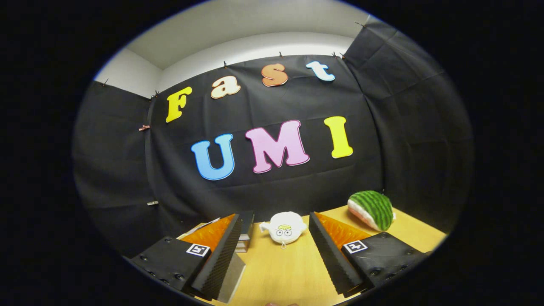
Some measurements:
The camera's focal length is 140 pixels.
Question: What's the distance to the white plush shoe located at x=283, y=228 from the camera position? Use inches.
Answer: 18.0 in, roughly.

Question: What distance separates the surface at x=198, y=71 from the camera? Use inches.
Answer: About 34.7 in.

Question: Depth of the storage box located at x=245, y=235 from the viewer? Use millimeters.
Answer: I'd estimate 417 mm.

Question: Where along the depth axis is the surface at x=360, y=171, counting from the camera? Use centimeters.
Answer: Its depth is about 81.3 cm.

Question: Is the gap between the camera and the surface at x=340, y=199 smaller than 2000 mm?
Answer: yes

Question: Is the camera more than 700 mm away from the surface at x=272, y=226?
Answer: no

